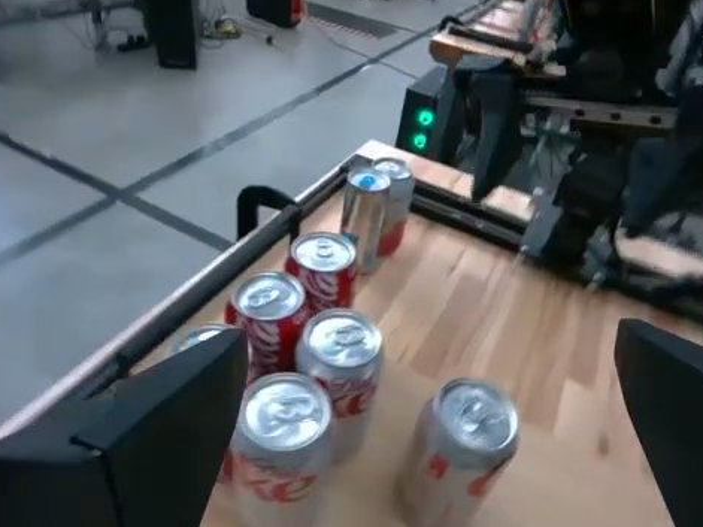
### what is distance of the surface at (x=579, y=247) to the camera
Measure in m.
About 0.684 metres.

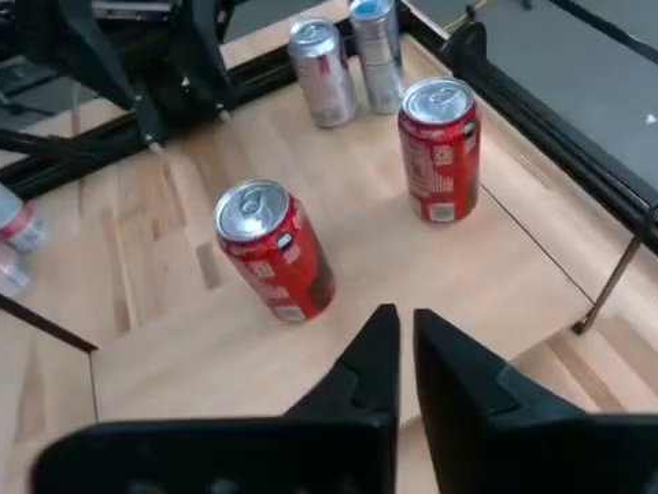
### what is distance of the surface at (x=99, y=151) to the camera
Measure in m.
About 0.653 metres.

